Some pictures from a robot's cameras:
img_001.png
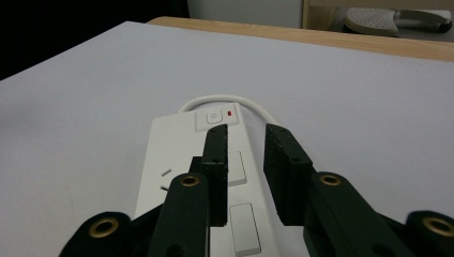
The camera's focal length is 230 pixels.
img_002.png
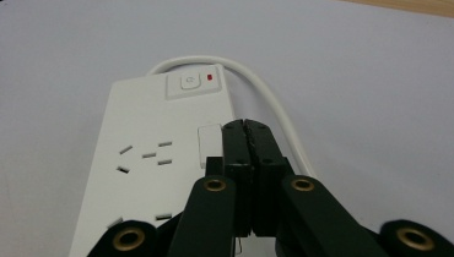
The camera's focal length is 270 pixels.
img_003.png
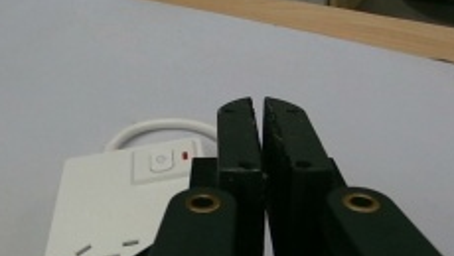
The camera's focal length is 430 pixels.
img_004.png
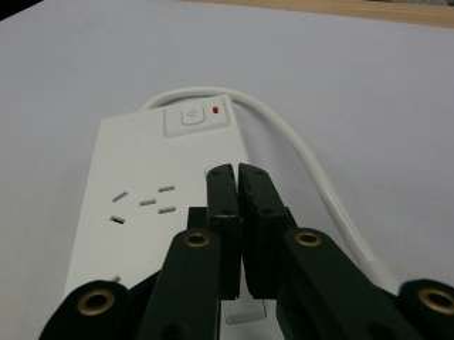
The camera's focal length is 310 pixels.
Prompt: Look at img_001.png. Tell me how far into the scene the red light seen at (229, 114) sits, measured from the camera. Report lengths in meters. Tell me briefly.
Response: 0.206 m.

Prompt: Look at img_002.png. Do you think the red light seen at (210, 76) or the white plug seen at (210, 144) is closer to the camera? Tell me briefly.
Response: The white plug, by the look of it.

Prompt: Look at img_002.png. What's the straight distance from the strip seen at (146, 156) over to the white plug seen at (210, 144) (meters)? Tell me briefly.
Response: Straight line: 0.036 m.

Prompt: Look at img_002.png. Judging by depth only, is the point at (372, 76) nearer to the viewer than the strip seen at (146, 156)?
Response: no

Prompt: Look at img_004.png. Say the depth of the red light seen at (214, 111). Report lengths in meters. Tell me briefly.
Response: 0.180 m, roughly.

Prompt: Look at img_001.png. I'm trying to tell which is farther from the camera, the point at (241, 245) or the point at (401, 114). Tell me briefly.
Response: The point at (401, 114), I'd say.

